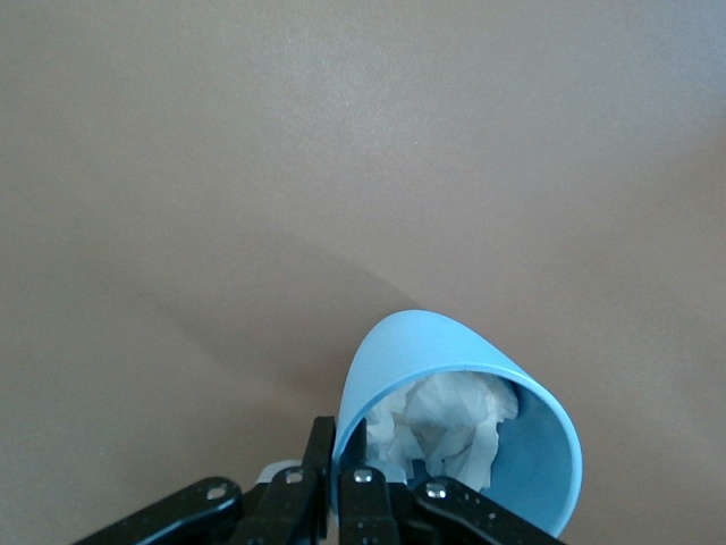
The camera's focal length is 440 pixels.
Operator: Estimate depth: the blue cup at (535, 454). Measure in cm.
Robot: roughly 16.5cm
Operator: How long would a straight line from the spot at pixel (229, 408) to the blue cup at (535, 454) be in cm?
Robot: roughly 16.2cm
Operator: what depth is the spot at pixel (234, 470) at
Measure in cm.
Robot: roughly 24.9cm
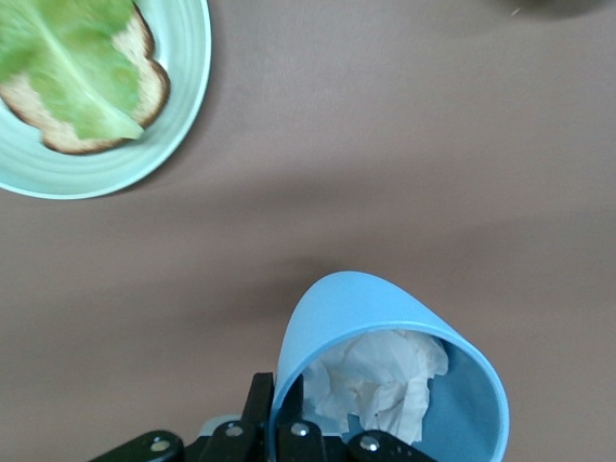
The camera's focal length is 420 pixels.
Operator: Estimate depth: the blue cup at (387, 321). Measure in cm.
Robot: roughly 13.5cm
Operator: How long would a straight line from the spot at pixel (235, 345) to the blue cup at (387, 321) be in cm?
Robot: roughly 21.7cm
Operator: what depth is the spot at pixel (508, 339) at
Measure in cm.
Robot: roughly 33.5cm
